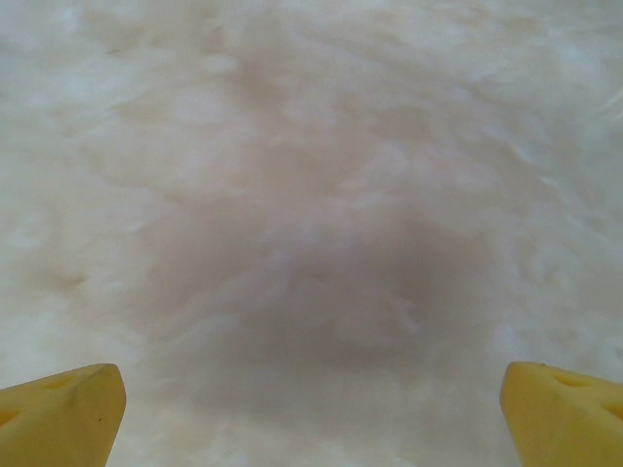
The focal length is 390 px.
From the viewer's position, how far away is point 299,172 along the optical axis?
191 millimetres

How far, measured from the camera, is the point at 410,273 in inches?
7.19

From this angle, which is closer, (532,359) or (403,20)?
(532,359)

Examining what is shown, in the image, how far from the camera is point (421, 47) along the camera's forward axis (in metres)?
0.23

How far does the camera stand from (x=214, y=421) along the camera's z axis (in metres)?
0.15

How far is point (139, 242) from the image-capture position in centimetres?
16.8

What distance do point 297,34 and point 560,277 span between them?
7.67 inches

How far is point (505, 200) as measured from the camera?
8.09 inches

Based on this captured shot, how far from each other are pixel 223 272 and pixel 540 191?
176mm

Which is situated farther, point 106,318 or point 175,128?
point 175,128

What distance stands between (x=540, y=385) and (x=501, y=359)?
0.11m

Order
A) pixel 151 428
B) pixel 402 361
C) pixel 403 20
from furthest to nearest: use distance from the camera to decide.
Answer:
pixel 403 20, pixel 402 361, pixel 151 428

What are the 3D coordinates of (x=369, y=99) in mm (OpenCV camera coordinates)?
(32, -74, 213)

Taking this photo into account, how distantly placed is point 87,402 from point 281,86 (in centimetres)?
17.3

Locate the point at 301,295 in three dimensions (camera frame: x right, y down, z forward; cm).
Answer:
(-0.5, 2.8, 17.1)

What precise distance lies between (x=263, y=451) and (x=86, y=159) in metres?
0.15

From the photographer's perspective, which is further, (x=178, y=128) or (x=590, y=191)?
(x=590, y=191)

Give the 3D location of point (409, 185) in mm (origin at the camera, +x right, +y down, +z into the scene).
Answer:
(51, -25, 199)

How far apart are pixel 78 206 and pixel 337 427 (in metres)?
0.15

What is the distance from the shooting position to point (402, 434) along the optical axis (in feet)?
0.53

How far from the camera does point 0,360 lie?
5.69 inches

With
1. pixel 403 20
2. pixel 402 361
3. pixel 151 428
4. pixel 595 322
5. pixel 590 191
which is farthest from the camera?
pixel 403 20

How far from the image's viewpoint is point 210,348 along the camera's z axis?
0.16m
